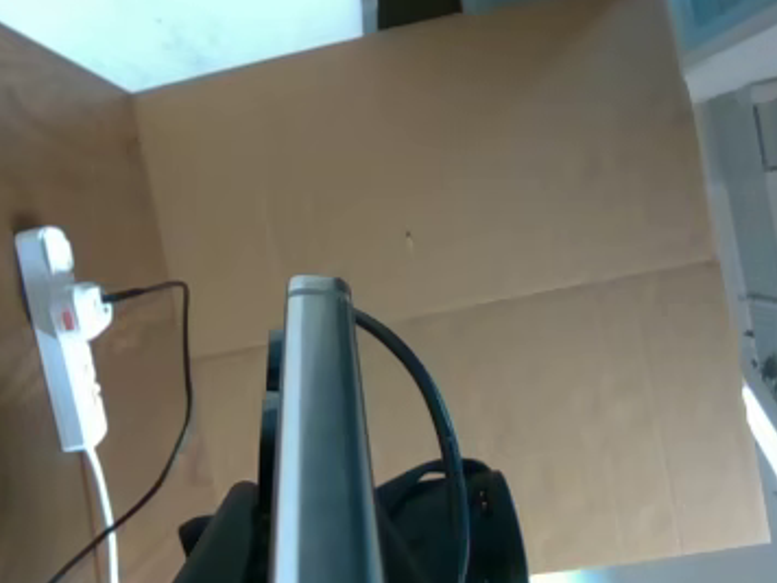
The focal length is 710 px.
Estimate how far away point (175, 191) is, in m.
1.06
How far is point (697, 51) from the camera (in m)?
2.55
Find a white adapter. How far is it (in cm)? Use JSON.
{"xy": [70, 313], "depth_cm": 61.7}
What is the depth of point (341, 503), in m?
0.07
